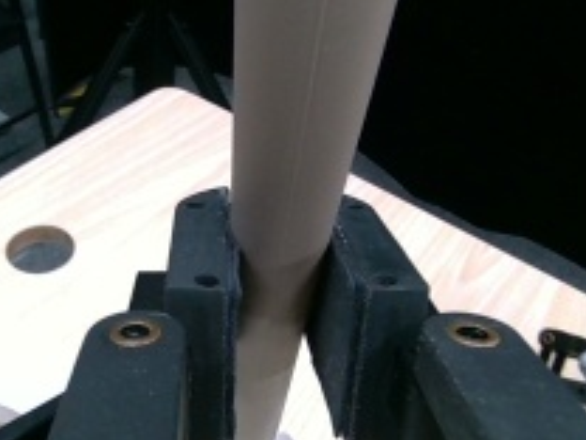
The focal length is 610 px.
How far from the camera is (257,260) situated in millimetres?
95

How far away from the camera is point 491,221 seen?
1408 millimetres

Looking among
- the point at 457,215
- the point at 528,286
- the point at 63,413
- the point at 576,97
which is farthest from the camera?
the point at 457,215

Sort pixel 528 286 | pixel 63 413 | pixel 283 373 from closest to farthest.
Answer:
pixel 63 413 < pixel 283 373 < pixel 528 286

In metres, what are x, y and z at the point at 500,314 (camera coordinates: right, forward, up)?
(0.155, 0.479, -0.072)

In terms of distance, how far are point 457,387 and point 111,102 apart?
1.704 metres

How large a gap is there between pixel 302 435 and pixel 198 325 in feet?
1.029

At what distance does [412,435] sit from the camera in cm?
8.1

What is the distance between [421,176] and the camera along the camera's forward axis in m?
1.437

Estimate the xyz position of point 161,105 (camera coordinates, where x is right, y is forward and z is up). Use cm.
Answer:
(-13.2, 61.0, 11.5)

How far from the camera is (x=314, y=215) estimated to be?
89mm

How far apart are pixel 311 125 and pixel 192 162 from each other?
0.483 meters

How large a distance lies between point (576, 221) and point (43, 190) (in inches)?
44.64

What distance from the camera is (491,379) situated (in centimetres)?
6.9

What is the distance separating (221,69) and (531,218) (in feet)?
2.841

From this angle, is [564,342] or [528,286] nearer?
[564,342]

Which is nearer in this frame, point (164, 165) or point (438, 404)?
point (438, 404)

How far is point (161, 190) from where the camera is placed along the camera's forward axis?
514 mm

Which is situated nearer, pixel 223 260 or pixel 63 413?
pixel 63 413

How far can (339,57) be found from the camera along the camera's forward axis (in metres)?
0.070

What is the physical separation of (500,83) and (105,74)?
880mm

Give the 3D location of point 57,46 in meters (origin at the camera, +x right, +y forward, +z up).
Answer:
(-0.540, 1.367, 0.398)

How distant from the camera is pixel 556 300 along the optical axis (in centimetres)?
50.2
